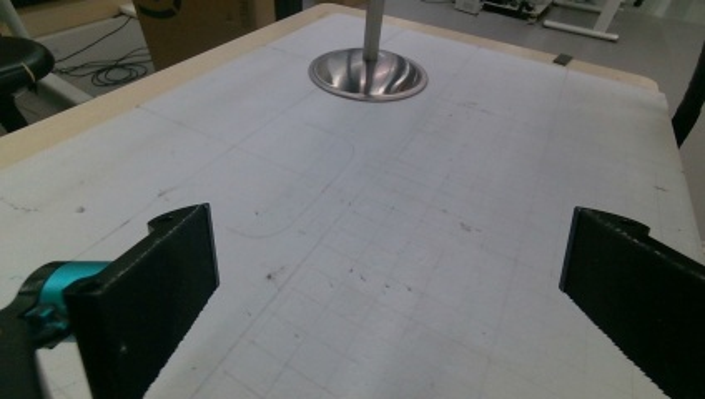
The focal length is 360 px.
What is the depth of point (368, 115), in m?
0.383
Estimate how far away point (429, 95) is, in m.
0.425
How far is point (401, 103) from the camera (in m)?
0.405
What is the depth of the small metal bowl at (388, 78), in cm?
44.7
